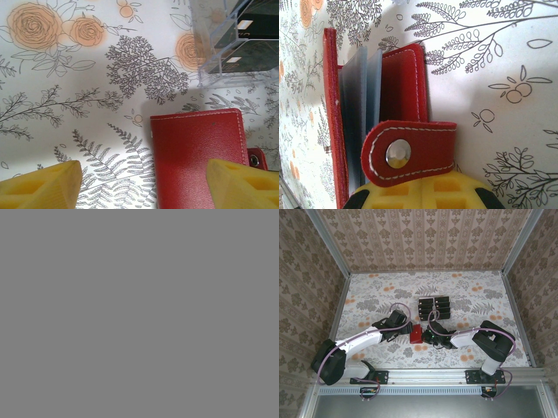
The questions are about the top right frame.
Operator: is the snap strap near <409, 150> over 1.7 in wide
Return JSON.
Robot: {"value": false}
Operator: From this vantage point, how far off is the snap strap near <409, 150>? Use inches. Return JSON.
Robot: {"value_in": 2.3}
